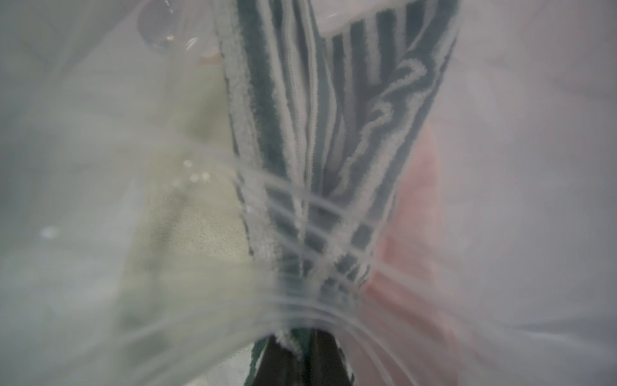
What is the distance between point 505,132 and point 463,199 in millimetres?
117

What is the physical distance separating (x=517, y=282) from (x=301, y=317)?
0.874 ft

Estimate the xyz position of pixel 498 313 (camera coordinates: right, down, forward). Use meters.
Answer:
(0.197, 0.111, 0.213)

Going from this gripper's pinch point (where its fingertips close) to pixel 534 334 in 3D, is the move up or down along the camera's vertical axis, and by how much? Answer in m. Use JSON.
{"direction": "down", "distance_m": 0.074}

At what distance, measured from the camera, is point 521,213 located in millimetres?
246

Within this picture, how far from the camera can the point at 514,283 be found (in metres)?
0.221

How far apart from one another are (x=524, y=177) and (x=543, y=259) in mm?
91

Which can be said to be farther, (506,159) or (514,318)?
(506,159)

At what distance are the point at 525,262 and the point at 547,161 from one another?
0.132 m

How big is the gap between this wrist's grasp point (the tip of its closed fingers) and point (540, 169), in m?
0.348

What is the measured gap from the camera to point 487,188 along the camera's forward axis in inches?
10.19

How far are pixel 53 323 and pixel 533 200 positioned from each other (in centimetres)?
55.8

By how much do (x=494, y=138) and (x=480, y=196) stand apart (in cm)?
8.5

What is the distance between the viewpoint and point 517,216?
0.245m

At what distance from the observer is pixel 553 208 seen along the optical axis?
9.67 inches

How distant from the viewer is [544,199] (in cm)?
25.0

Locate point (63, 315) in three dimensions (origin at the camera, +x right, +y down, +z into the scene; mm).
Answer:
(-264, 127, 240)

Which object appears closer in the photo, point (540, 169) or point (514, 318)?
point (514, 318)

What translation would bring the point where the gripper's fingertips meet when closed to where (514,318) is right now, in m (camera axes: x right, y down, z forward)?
(0.209, 0.064, 0.115)

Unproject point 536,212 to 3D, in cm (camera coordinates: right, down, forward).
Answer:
(26.9, 2.1, 24.5)

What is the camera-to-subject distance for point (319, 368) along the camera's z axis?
0.061 m

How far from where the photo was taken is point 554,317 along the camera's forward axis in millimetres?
208

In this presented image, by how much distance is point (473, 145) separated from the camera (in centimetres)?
28.0
